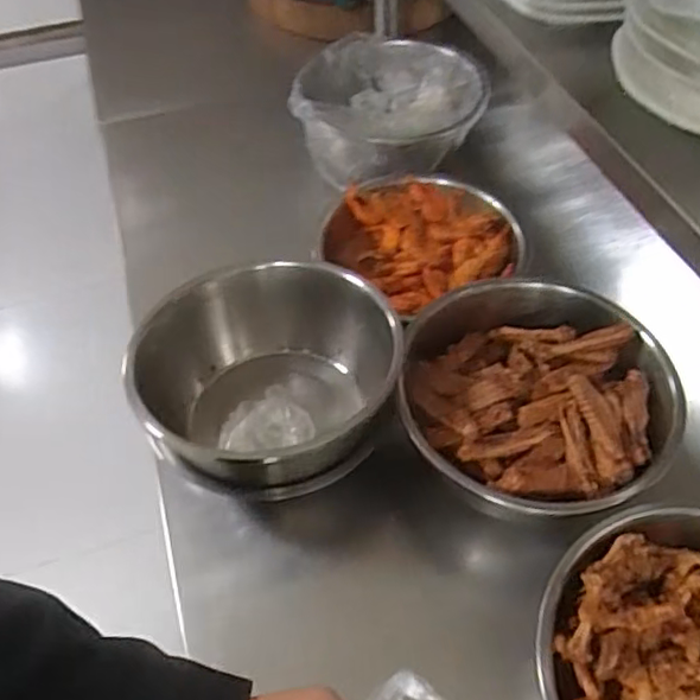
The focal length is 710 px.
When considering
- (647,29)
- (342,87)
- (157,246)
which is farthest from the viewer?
(157,246)

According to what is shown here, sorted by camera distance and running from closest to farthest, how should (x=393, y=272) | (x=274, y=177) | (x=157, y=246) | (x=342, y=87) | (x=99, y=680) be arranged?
(x=99, y=680) → (x=393, y=272) → (x=342, y=87) → (x=274, y=177) → (x=157, y=246)

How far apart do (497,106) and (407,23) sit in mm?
223

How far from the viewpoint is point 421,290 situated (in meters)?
0.880

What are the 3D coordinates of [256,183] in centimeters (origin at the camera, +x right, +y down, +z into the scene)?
(-15.8, -28.4, 118.8)

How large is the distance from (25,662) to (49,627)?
21 mm

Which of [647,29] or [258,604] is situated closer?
[647,29]

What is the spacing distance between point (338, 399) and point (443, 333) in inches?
5.59

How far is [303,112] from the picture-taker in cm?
96.6

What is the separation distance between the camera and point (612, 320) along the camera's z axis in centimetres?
73.5

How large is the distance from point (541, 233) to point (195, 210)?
0.620 metres

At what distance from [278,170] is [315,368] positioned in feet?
1.519

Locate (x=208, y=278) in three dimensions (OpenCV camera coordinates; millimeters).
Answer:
(-154, -79, 766)

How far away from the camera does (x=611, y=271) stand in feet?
3.051

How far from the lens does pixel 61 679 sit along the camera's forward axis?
0.366 metres

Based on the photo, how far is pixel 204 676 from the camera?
392 millimetres

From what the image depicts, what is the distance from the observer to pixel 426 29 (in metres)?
1.253

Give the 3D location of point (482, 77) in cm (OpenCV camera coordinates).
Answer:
(18.8, -38.7, 98.8)

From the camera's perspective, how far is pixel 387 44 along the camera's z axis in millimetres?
1064

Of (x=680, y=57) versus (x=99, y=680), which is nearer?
(x=99, y=680)

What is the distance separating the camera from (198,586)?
2.433 ft

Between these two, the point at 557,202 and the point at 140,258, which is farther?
the point at 140,258

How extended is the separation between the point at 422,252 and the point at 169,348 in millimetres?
356
